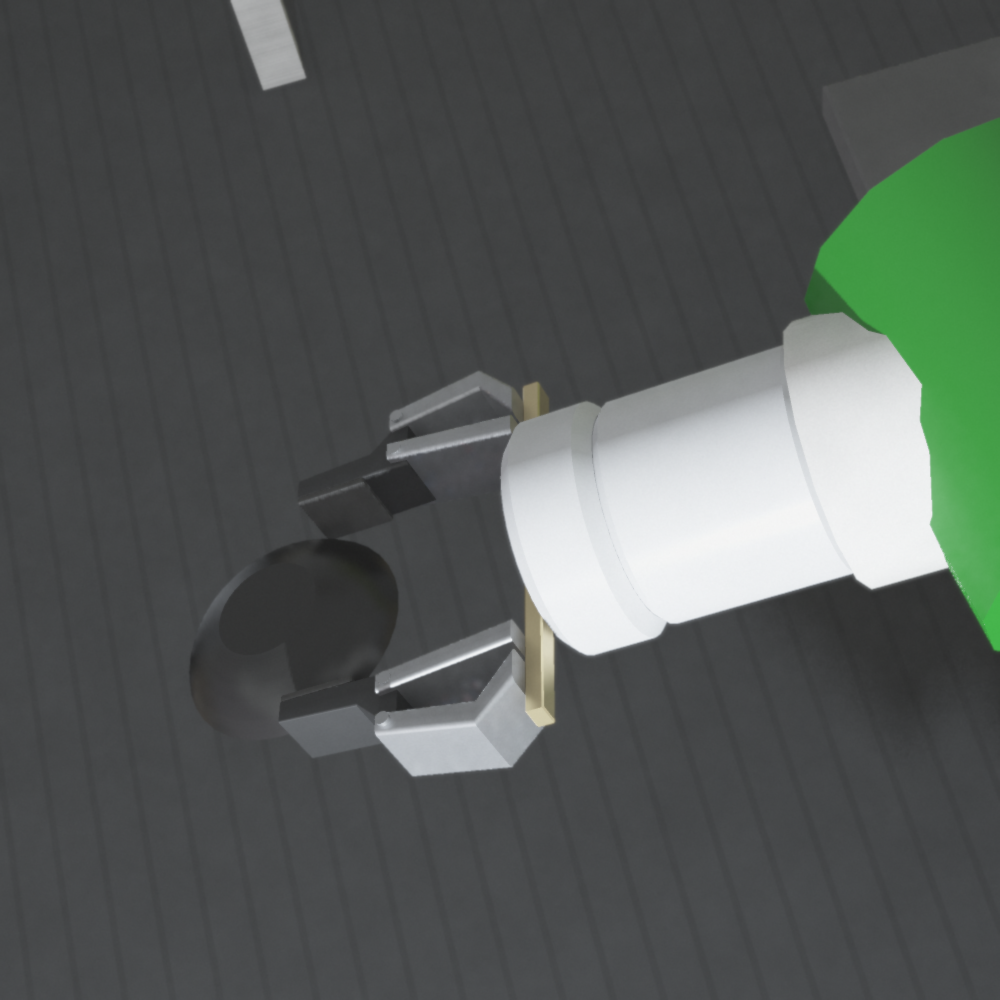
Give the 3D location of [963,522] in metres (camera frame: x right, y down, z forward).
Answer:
(0.126, 0.006, 0.580)

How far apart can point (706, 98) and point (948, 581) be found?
0.56 m

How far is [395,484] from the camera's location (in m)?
0.71

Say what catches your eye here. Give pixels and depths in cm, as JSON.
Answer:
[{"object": "bowl", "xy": [290, 632], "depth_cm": 68.3}]

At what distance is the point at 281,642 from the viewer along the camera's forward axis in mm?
683

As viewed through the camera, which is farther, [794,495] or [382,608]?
[382,608]

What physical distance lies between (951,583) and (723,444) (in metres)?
1.19

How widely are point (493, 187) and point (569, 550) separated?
142.8 centimetres

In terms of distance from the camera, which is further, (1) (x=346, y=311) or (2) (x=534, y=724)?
(1) (x=346, y=311)

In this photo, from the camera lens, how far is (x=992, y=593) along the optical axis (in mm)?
575

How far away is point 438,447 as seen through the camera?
0.70 m

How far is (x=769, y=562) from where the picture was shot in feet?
2.04

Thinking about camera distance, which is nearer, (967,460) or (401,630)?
(967,460)

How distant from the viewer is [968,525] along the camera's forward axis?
0.58m

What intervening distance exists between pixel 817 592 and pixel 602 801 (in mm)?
254

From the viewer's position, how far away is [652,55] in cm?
207.1

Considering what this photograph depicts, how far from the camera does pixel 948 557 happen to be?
1.949 feet

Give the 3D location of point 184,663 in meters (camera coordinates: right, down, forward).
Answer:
(-0.271, 0.140, 1.825)
